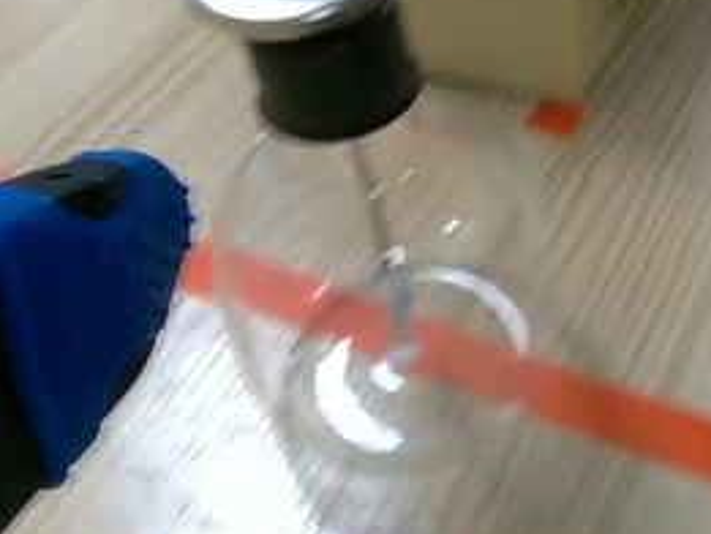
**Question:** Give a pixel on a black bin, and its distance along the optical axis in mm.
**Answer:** I can't find the black bin in this picture.

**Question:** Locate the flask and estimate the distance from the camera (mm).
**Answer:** (369,301), 274 millimetres

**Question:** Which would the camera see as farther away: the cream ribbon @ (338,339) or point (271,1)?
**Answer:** This image doesn't seem to have a cream ribbon in it.

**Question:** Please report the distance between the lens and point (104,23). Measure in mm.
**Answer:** Somewhere near 496 millimetres.

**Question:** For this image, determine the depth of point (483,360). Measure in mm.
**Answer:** Somewhere near 322 millimetres.

